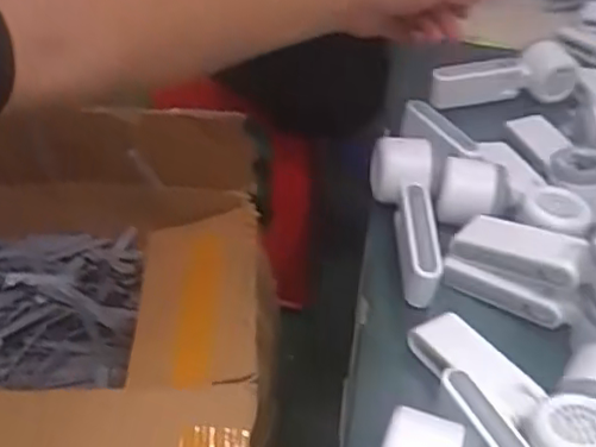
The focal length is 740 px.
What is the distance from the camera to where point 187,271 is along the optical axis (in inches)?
35.72

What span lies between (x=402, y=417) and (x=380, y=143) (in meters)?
0.276

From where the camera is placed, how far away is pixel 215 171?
3.046 ft

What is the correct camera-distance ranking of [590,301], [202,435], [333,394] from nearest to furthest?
1. [590,301]
2. [202,435]
3. [333,394]

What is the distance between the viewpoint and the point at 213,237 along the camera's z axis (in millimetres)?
918

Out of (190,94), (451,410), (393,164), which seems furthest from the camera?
(190,94)

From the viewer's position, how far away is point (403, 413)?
1.478 ft

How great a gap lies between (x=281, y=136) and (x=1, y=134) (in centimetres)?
41.2

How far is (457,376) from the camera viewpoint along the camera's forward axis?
0.480 meters

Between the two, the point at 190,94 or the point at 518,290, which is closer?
the point at 518,290

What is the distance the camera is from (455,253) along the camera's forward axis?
0.576 meters

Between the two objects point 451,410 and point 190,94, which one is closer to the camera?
point 451,410

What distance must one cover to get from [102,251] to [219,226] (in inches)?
8.47

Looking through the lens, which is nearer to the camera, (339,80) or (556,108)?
(556,108)

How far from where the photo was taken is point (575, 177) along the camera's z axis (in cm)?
61.9

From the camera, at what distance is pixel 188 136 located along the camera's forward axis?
2.964ft

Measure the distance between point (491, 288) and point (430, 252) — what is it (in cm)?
5.7

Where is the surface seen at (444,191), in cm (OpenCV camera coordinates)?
(12.5, -2.7, 63.2)

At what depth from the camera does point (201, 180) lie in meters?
0.945

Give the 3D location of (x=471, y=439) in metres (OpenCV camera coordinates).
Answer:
(0.107, 0.133, 0.454)

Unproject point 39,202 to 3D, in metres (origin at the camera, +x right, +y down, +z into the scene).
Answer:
(-0.352, -0.028, 1.027)

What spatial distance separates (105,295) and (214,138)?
11.55 inches

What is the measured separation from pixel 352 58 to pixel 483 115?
22.4 cm
